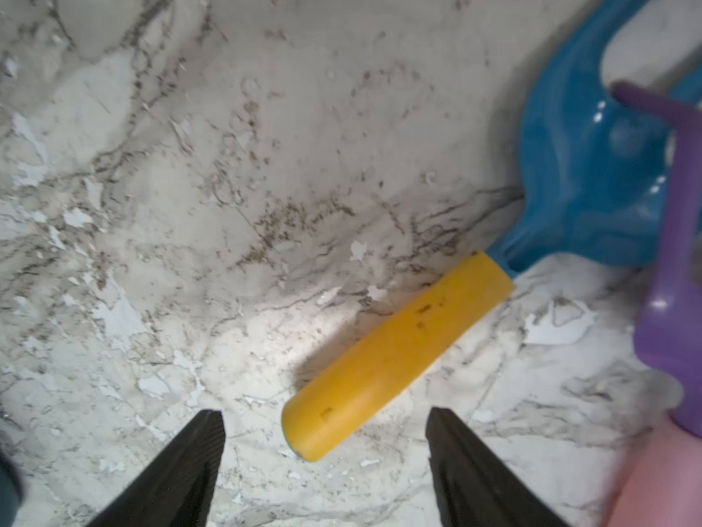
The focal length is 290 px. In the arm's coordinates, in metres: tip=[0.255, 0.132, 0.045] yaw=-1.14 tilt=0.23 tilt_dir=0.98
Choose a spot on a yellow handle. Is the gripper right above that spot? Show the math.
Yellow handle: pixel (380, 366)
Going straight down, the gripper lands at: (334, 400)
Offset right in the image ≈ 0.015 m
Offset up in the image ≈ 0.014 m
Image right, in the arm's axes = (cos(yaw), sin(yaw)) = (cos(-1.14), sin(-1.14)) = (0.418, -0.909)
Image up, in the arm's axes = (-sin(yaw), cos(yaw)) = (0.909, 0.418)
Move = offset right * image right + offset up * image up = 0.015 * (0.418, -0.909) + 0.014 * (0.909, 0.418) = (0.019, -0.008) m
Target = tip + move = (0.255, 0.132) + (0.019, -0.008) = (0.274, 0.124) m
Distance to move = sqrt(0.019^2 + (-0.008)^2) = 0.021 m
Lined up (within 0.02 m)? 0.021 >= 0.02, so no
